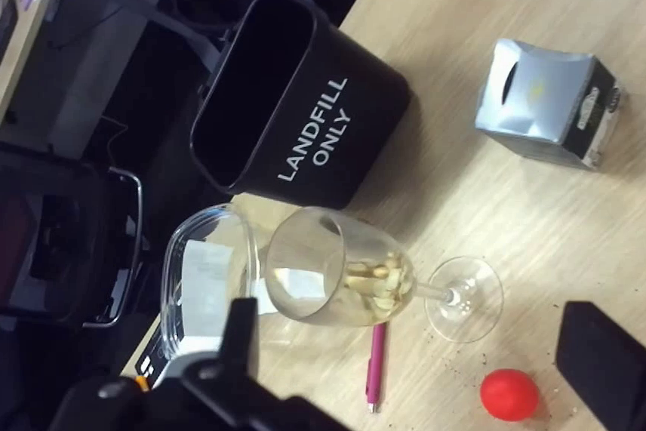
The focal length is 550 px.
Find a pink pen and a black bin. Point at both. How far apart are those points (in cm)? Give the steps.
Pink pen: pixel (374, 368), depth ≈ 57.2 cm
Black bin: pixel (307, 99), depth ≈ 50.5 cm
Difference in the image plane ≈ 26.9 cm
Depth difference = 57.2 − 50.5 = 6.7 cm
Straight-line distance = √(difference in the image plane² + depth difference²) = √(26.9² + 6.7²) = 27.7 cm
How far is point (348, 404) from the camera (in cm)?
60.4
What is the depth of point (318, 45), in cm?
48.0
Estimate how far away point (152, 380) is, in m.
0.920
